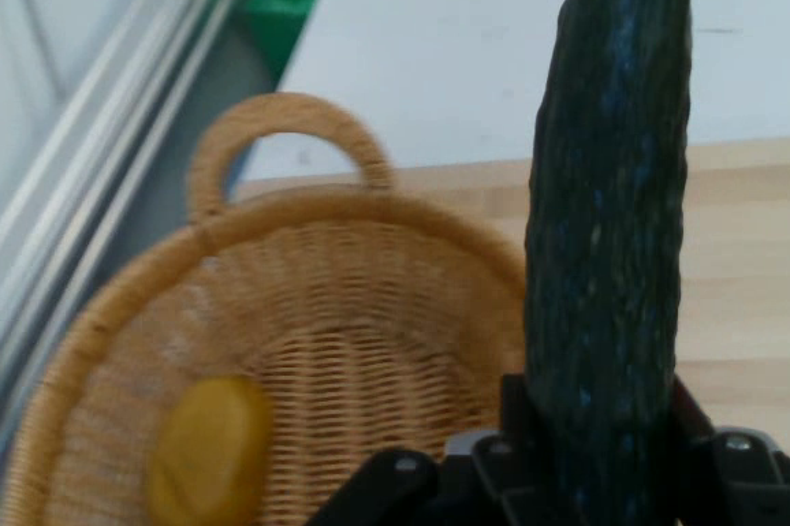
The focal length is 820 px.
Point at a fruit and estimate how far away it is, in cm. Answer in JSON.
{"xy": [209, 469], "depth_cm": 37.4}
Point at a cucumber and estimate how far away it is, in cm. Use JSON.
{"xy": [608, 264], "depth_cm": 15.0}
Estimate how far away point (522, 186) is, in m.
0.506
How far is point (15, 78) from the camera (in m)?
0.636
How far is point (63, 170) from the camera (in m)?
0.618
